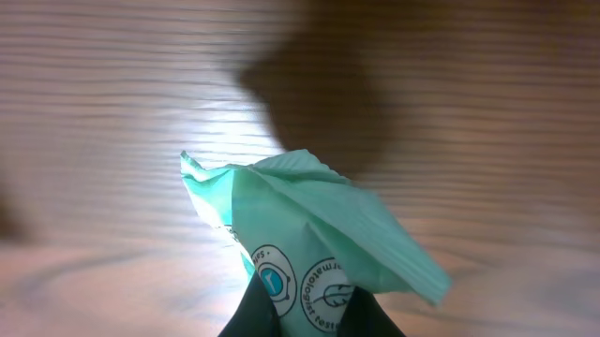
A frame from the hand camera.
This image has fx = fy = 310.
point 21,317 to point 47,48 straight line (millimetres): 187
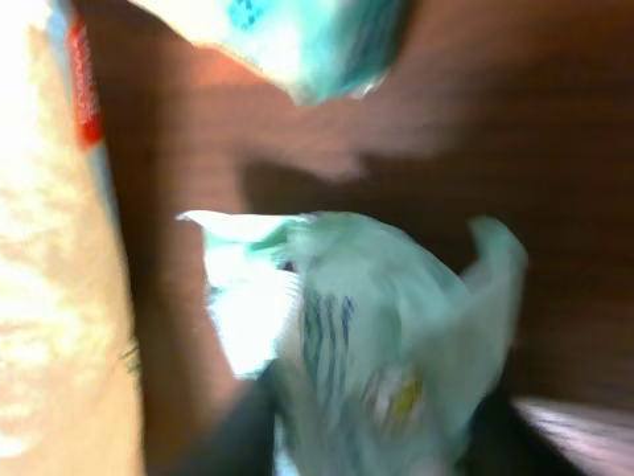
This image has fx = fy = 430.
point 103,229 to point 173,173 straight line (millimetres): 23
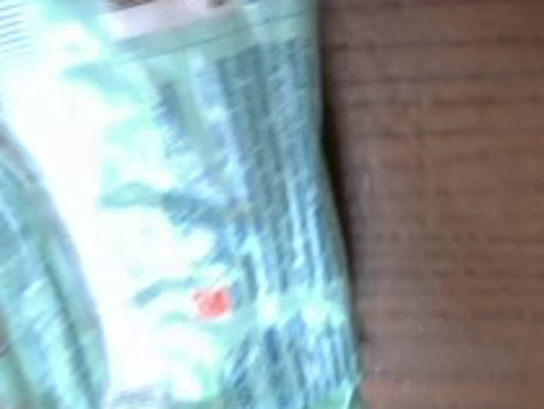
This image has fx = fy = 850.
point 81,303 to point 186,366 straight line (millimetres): 19
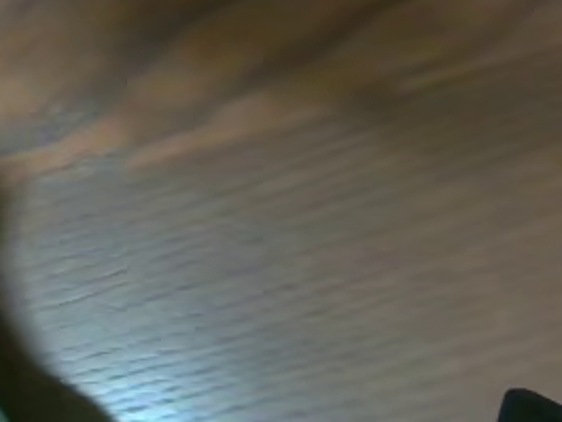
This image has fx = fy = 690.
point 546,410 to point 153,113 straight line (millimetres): 128
